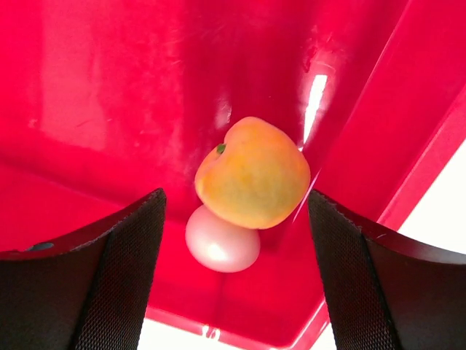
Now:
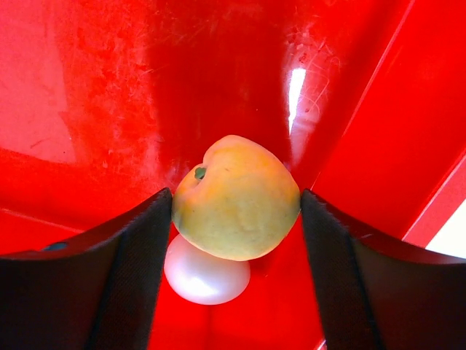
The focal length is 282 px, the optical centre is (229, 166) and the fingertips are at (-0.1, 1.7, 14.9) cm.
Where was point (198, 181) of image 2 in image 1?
[219, 155]
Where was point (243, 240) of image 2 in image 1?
[257, 205]
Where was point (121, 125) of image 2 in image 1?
[152, 109]
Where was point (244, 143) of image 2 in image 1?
[259, 122]
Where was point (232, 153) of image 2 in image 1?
[249, 129]
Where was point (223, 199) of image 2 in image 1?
[240, 168]
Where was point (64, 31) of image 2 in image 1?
[109, 28]
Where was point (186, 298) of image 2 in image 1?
[203, 263]
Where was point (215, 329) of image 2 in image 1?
[226, 296]
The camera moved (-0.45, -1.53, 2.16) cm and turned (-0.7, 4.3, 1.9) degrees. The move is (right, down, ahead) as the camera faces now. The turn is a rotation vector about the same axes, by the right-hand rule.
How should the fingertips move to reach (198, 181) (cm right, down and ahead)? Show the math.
Same point in image 1: (219, 155)
Lens distortion: small
Without the rotation = (219, 155) rotated by (0.7, -4.3, -1.9) degrees = (197, 152)
Shift in y = 152 − 181 = -29 px
Pixels from centre = 152 − 166 = -14 px
Depth = (focal length × move down − pixels from centre × move ahead) ÷ shift = (282 × (-1.53) − (-14) × 2.16) ÷ (-29) = (-431.46 − (-30.24)) ÷ (-29) = -401.22 ÷ (-29) = 13.8 cm
Right of the camera = (x − centre x) × depth ÷ focal length = (198 − 229) × 13.8 ÷ 282 = -1.5 cm
Down from the camera = (y − centre y) × depth ÷ focal length = (181 − 166) × 13.8 ÷ 282 = 0.7 cm
From the fingertips = (right, down, depth) − fingertips = (-1.5, 0.7, 13.8) − (-0.1, 1.7, 14.9) = (-1.4, -1.0, -1.1) cm
Between the fingers? maybe
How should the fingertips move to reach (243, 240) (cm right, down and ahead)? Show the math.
Same point in image 1: (257, 205)
Lens distortion: small
Without the rotation = (257, 205) rotated by (0.7, -4.3, -1.9) degrees = (237, 201)
Shift in y = 201 − 240 = -39 px
Pixels from centre = 201 − 166 = 35 px
Depth = (focal length × move down − pixels from centre × move ahead) ÷ shift = (282 × (-1.53) − 35 × 2.16) ÷ (-39) = (-431.46 − 75.6) ÷ (-39) = -507.06 ÷ (-39) = 13.0 cm
Right of the camera = (x − centre x) × depth ÷ focal length = (243 − 229) × 13.0 ÷ 282 = 0.6 cm
Down from the camera = (y − centre y) × depth ÷ focal length = (240 − 166) × 13.0 ÷ 282 = 3.4 cm
From the fingertips = (right, down, depth) − fingertips = (0.6, 3.4, 13.0) − (-0.1, 1.7, 14.9) = (0.7, 1.7, -1.9) cm
Between the fingers? maybe
